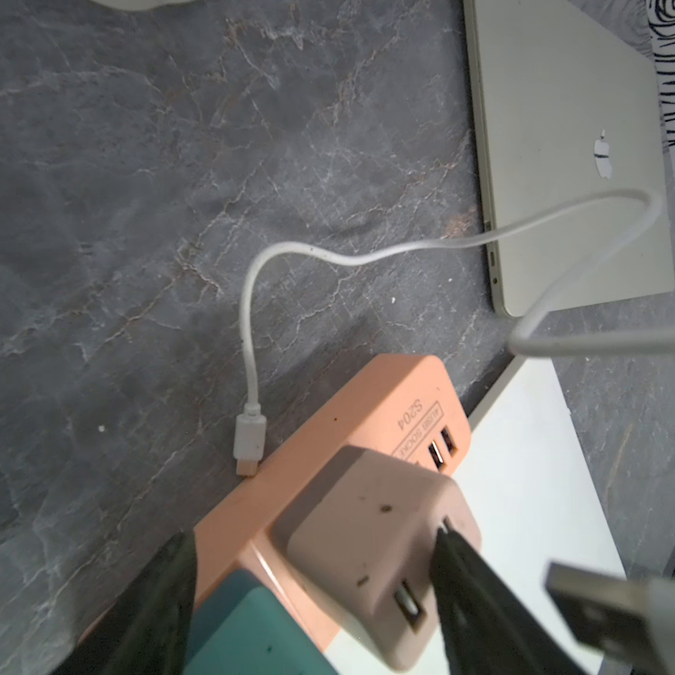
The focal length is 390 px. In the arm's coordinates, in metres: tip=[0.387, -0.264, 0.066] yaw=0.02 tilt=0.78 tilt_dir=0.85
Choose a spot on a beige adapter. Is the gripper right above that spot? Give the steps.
Beige adapter: at (361, 550)
Spot straight below the gripper: (220, 484)
Error right in the picture: about 0.011 m
Error up in the picture: about -0.001 m
Picture right, in the arm's axes = (cos(yaw), sin(yaw)) = (cos(0.02), sin(0.02)) = (1.000, 0.020)
Picture up, in the arm's axes = (-sin(yaw), cos(yaw)) = (-0.020, 1.000)
Move = error right * picture right + error up * picture up = 0.011 * (1.000, 0.020) + (-0.001) * (-0.020, 1.000) = (0.011, -0.001) m
Goal = tip + move = (0.387, -0.264) + (0.011, -0.001) = (0.398, -0.265) m
Length of the move = sqrt(0.011^2 + (-0.001)^2) = 0.011 m
Lined up (within 0.02 m)? 0.011 < 0.02, so yes
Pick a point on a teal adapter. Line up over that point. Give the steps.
Teal adapter: at (246, 630)
Spot straight below the gripper: (220, 484)
Error right in the picture: about -0.012 m, ignoring height (the point only appears right of the landing spot because of the viewpoint)
Error up in the picture: about -0.019 m
Picture right, in the arm's axes = (cos(yaw), sin(yaw)) = (cos(0.02), sin(0.02)) = (1.000, 0.020)
Picture up, in the arm's axes = (-sin(yaw), cos(yaw)) = (-0.020, 1.000)
Move = error right * picture right + error up * picture up = -0.012 * (1.000, 0.020) + (-0.019) * (-0.020, 1.000) = (-0.012, -0.019) m
Goal = tip + move = (0.387, -0.264) + (-0.012, -0.019) = (0.375, -0.283) m
Length of the move = sqrt((-0.012)^2 + (-0.019)^2) = 0.022 m
Lined up to begin with (within 0.02 m)? 0.022 >= 0.02, so no
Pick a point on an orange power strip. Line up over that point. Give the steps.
Orange power strip: at (386, 397)
Spot straight below the gripper: (220, 484)
Error right in the picture: about 0.056 m
Error up in the picture: about 0.029 m
Picture right, in the arm's axes = (cos(yaw), sin(yaw)) = (cos(0.02), sin(0.02)) = (1.000, 0.020)
Picture up, in the arm's axes = (-sin(yaw), cos(yaw)) = (-0.020, 1.000)
Move = error right * picture right + error up * picture up = 0.056 * (1.000, 0.020) + 0.029 * (-0.020, 1.000) = (0.055, 0.030) m
Goal = tip + move = (0.387, -0.264) + (0.055, 0.030) = (0.442, -0.234) m
Length of the move = sqrt(0.055^2 + 0.030^2) = 0.063 m
Lined up to begin with (within 0.02 m)? 0.063 >= 0.02, so no
